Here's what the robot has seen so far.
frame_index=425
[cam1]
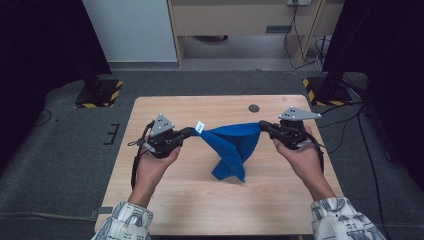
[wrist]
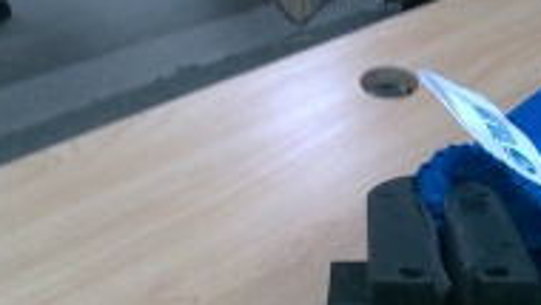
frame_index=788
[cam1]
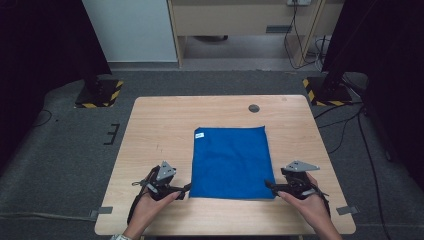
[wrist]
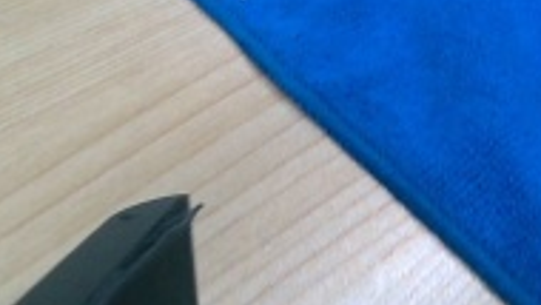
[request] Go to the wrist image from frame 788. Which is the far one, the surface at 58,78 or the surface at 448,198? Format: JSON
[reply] {"value": "surface at 58,78"}
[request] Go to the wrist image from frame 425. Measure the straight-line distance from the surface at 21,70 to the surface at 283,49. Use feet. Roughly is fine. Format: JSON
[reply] {"value_ft": 2}
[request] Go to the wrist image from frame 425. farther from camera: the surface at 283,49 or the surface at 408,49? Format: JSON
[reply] {"value": "surface at 283,49"}
